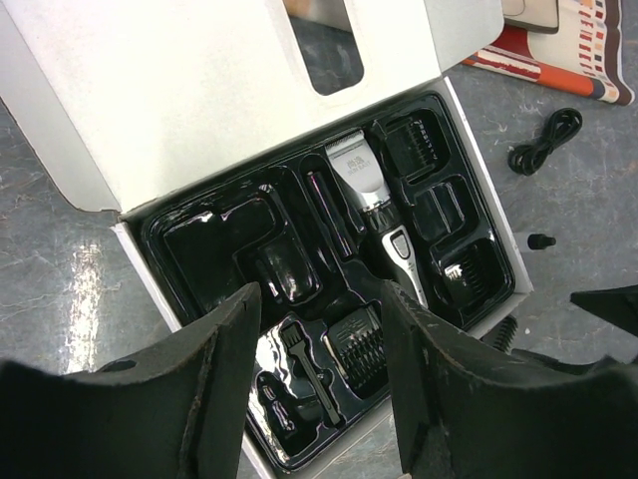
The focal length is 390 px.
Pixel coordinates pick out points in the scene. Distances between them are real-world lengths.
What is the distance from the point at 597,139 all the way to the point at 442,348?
0.544 meters

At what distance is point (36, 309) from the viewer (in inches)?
9.85

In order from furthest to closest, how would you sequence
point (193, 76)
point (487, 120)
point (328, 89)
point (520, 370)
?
point (487, 120) → point (328, 89) → point (193, 76) → point (520, 370)

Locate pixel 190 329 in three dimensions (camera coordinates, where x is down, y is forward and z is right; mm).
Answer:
(22, 98, -34)

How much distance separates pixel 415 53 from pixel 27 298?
12.66 inches

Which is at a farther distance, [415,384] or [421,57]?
[421,57]

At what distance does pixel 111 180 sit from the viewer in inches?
8.34

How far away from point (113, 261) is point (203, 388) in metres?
0.225

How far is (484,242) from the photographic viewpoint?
339 mm

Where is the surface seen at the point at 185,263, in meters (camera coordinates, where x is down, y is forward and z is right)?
(0.016, 0.279, -0.099)

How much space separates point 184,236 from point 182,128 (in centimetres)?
8.3

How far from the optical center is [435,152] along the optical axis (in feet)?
1.063

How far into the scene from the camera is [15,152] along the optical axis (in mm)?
247

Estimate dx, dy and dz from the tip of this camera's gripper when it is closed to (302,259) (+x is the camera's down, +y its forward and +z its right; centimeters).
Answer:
(-0.4, 15.7, -1.5)

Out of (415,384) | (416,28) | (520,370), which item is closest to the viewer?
(520,370)

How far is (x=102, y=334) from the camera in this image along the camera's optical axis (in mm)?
265

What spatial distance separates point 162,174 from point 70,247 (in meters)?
0.095

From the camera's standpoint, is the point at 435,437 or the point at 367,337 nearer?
the point at 435,437

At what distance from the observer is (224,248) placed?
0.289 m

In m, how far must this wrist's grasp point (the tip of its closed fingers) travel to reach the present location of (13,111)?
0.137

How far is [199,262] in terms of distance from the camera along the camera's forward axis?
0.283 meters

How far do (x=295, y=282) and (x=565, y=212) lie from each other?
14.09 inches

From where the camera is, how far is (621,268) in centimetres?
50.7

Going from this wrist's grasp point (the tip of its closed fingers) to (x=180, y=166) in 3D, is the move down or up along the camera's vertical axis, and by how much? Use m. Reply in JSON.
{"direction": "up", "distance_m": 0.063}

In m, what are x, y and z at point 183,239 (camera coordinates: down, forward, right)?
(-0.001, 0.279, -0.100)

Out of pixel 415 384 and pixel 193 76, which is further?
pixel 193 76

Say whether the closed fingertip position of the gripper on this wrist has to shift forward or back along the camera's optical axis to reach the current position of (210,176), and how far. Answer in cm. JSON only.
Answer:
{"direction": "forward", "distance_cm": 9.3}
